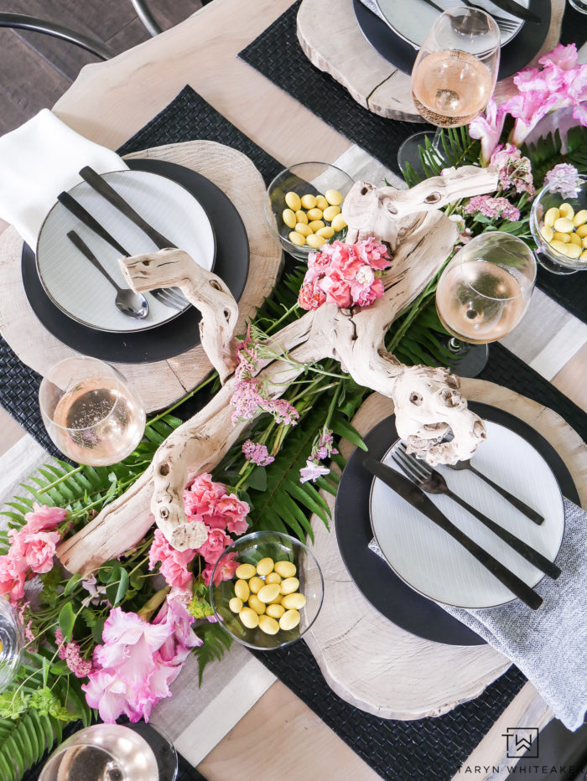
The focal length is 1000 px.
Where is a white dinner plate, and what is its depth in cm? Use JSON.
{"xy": [447, 555], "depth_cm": 107.9}
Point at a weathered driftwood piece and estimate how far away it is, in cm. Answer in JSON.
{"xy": [299, 349], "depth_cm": 107.4}
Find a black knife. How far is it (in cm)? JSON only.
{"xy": [452, 530], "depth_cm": 106.5}
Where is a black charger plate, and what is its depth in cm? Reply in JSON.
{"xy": [378, 567], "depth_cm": 108.6}
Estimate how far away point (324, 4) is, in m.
1.29
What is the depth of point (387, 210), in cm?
98.7
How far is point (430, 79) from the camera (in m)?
1.18
